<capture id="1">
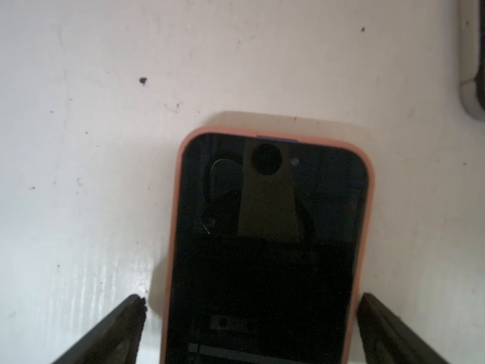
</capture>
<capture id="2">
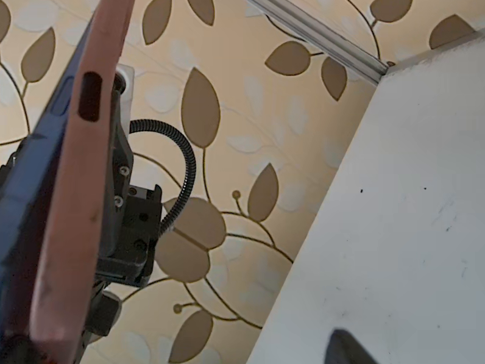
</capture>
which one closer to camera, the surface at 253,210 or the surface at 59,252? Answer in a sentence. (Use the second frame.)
Between the surface at 253,210 and the surface at 59,252, the one closer to the camera is the surface at 59,252.
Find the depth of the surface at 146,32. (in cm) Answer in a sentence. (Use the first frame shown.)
The image puts the surface at 146,32 at a depth of 9.5 centimeters.
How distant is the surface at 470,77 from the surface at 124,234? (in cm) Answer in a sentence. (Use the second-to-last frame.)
The surface at 470,77 lies at a distance from the surface at 124,234 of about 15.2 centimeters.
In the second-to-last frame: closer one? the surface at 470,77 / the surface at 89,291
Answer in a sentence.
Between the surface at 470,77 and the surface at 89,291, the one that comes first in depth is the surface at 470,77.
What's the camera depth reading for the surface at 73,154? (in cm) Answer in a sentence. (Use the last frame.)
From where the picture was taken, the surface at 73,154 is about 9.5 centimeters away.
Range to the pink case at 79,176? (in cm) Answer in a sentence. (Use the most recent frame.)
The depth of the pink case at 79,176 is 9.4 centimeters.
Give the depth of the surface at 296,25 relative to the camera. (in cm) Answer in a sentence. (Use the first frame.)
The image puts the surface at 296,25 at a depth of 9.0 centimeters.
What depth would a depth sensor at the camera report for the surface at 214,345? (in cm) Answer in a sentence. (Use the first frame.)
The z-distance from the camera to the surface at 214,345 is 9.7 centimeters.
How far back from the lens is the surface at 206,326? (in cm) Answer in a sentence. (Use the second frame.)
The surface at 206,326 sits 83.0 centimeters from the camera.
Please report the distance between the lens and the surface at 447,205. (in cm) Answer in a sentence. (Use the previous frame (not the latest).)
The distance between the camera and the surface at 447,205 comes out to 9.2 centimeters.
